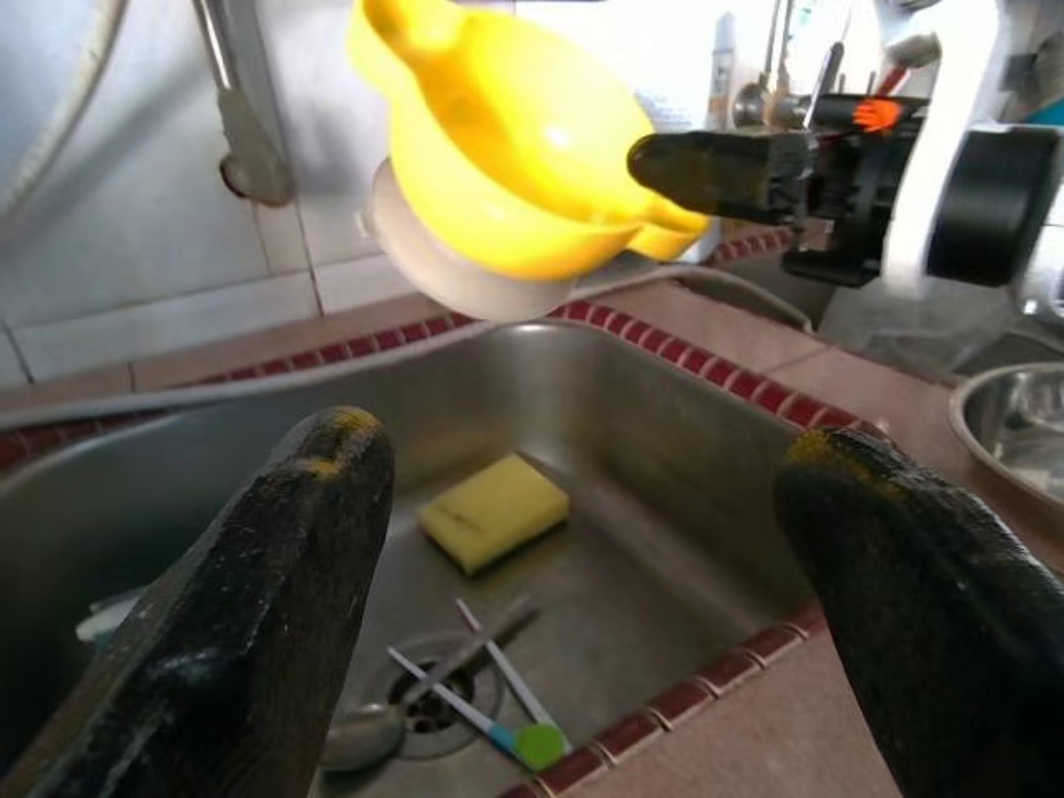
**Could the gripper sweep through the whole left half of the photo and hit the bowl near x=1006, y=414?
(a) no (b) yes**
a

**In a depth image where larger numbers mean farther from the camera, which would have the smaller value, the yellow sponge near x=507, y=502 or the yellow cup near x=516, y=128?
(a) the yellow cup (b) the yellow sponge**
a

